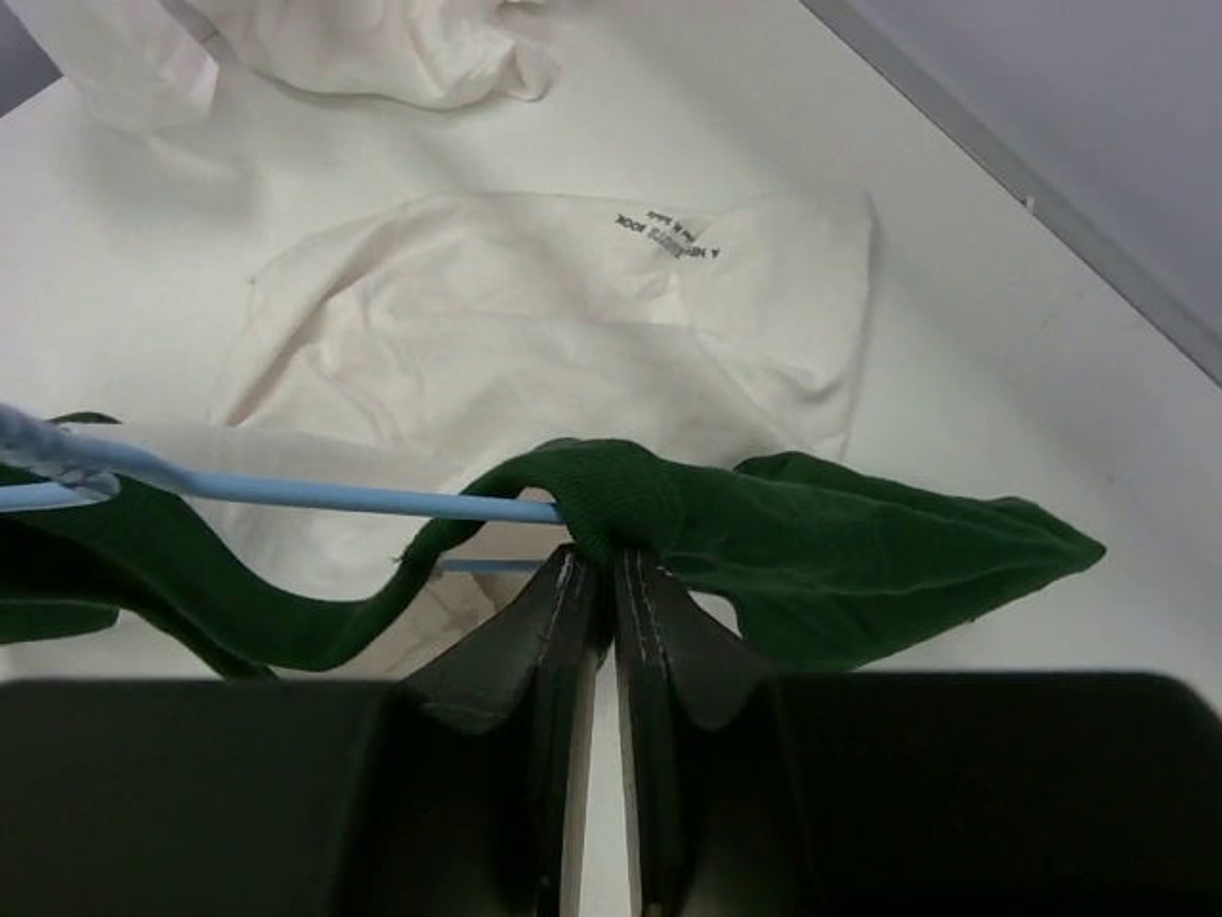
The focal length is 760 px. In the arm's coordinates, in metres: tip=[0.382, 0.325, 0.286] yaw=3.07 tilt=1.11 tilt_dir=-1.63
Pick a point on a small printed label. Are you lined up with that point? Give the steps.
Small printed label: pixel (661, 226)
Spot straight below the gripper: (604, 560)
Gap right in the image ≈ 0.026 m
Gap up in the image ≈ 0.231 m
Image right, in the arm's axes = (cos(yaw), sin(yaw)) = (cos(3.07), sin(3.07)) = (-0.997, 0.072)
Image up, in the arm's axes = (-sin(yaw), cos(yaw)) = (-0.072, -0.997)
Move = gap right * image right + gap up * image up = 0.026 * (-0.997, 0.072) + 0.231 * (-0.072, -0.997) = (-0.043, -0.228) m
Goal = tip + move = (0.382, 0.325) + (-0.043, -0.228) = (0.339, 0.097) m
Distance to move = sqrt((-0.043)^2 + (-0.228)^2) = 0.232 m
Lined up (within 0.02 m)? 0.232 >= 0.02, so no
